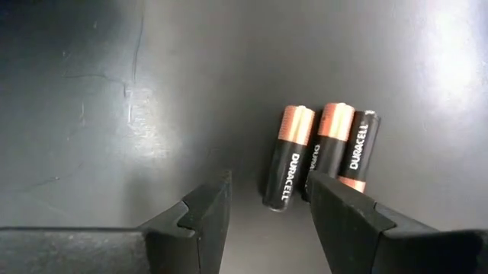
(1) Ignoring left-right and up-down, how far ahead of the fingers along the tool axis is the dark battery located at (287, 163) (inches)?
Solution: 0.4 inches.
